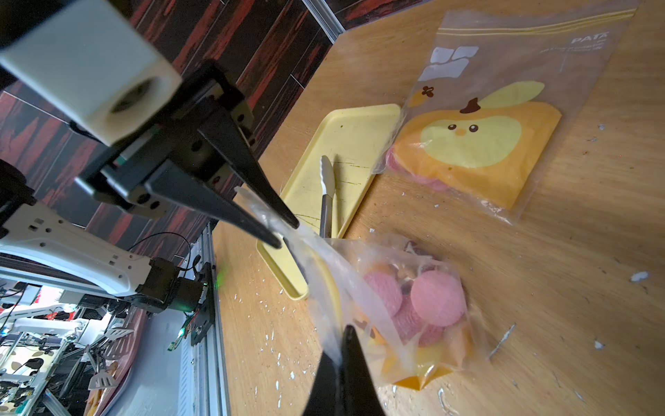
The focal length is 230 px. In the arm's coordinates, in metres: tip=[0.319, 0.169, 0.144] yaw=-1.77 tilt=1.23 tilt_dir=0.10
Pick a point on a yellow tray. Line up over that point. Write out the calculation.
Yellow tray: at (345, 144)
Spot straight below the gripper: (444, 366)
Gap right in the image: about -0.092 m
Gap up in the image: about 0.317 m
Image right, in the arm's axes = (cos(yaw), sin(yaw)) = (cos(-1.77), sin(-1.77)) = (-0.198, -0.980)
Image up, in the arm's axes = (-sin(yaw), cos(yaw)) = (0.980, -0.198)
Move = gap right * image right + gap up * image up = -0.092 * (-0.198, -0.980) + 0.317 * (0.980, -0.198) = (0.329, 0.027) m
Goal = tip + move = (0.319, 0.169) + (0.329, 0.027) = (0.648, 0.196) m
Distance to move = sqrt(0.329^2 + 0.027^2) = 0.330 m
Lined up already (within 0.02 m)? 0.330 >= 0.02, so no
